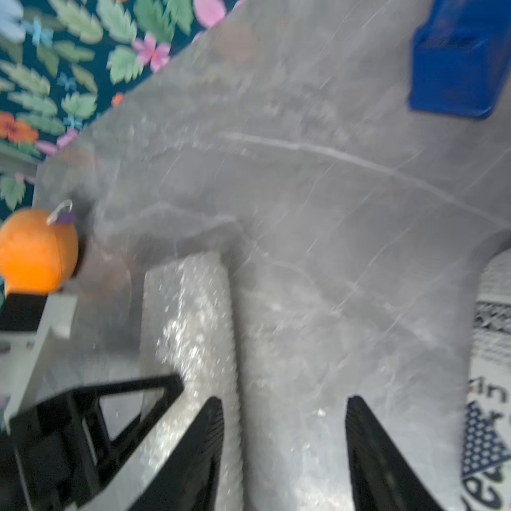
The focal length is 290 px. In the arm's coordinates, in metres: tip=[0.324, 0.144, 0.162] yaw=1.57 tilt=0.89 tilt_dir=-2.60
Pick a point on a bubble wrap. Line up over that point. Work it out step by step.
Bubble wrap: pixel (187, 332)
Where the gripper would land: (384, 367)
Offset right in the image ≈ -0.149 m
Offset up in the image ≈ 0.023 m
Image right, in the arm's axes = (cos(yaw), sin(yaw)) = (cos(1.57), sin(1.57)) = (0.001, 1.000)
Image up, in the arm's axes = (-sin(yaw), cos(yaw)) = (-1.000, 0.001)
Move = offset right · image right + offset up · image up = -0.149 · (0.001, 1.000) + 0.023 · (-1.000, 0.001) = (-0.023, -0.149) m
Target = tip + move = (0.324, 0.144) + (-0.023, -0.149) = (0.301, -0.005) m
Length of the move = √((-0.023)² + (-0.149)²) = 0.151 m
Lined up already (within 0.02 m)? 0.151 ≥ 0.02, so no
